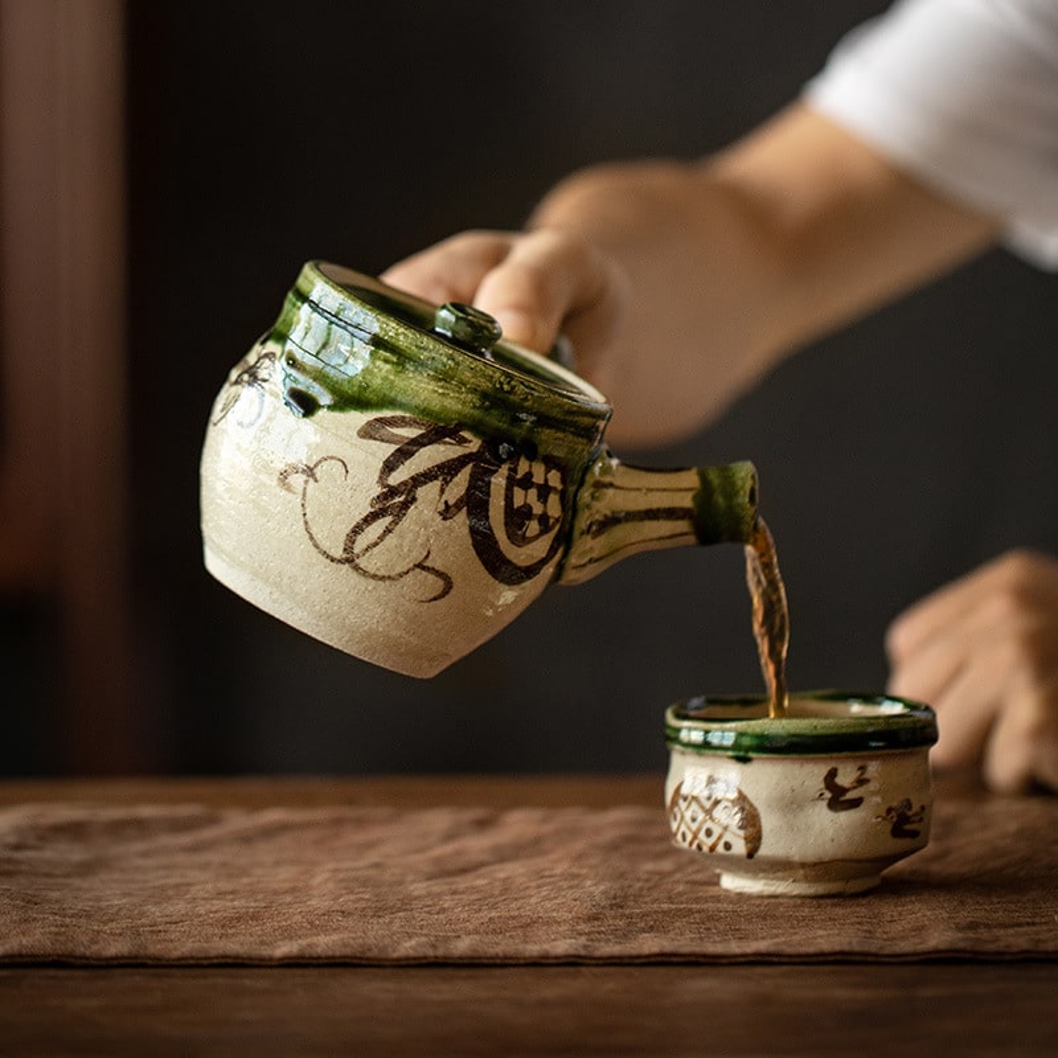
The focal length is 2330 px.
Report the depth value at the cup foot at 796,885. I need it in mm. about 591mm
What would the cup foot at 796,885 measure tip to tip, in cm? about 4.0cm
